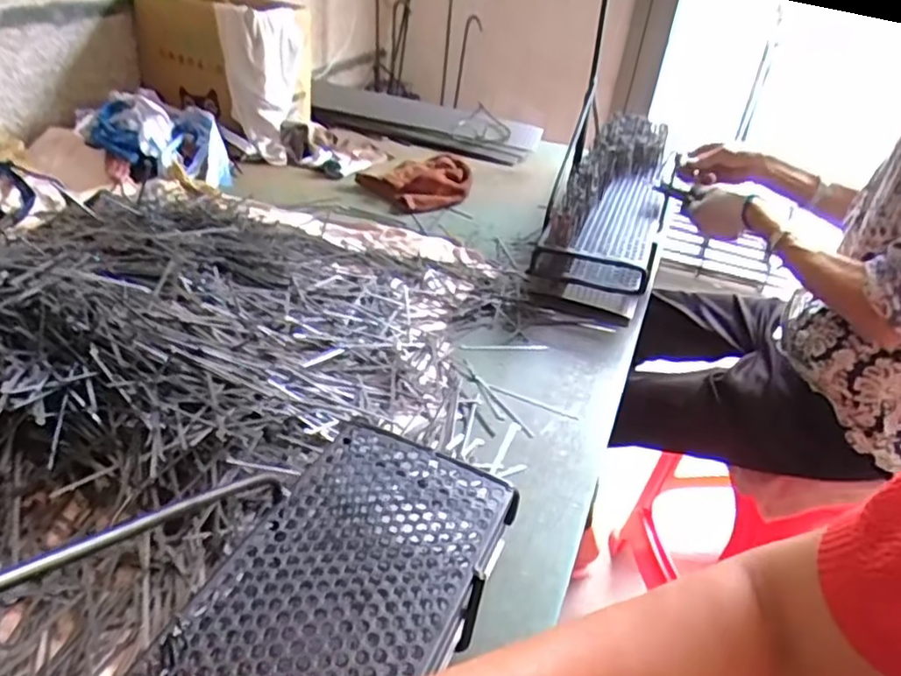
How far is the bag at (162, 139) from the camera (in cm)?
112.6
